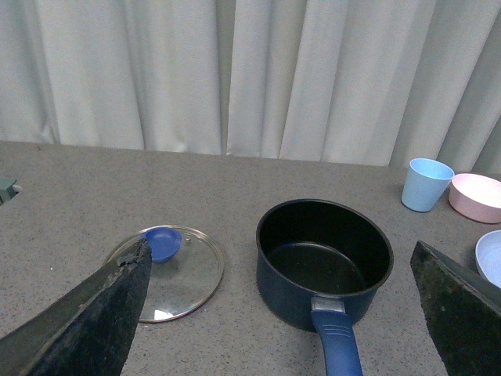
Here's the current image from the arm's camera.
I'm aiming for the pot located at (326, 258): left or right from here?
right

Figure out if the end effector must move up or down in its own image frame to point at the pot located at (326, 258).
down

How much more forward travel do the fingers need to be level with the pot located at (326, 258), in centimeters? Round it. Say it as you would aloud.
twenty-eight centimetres

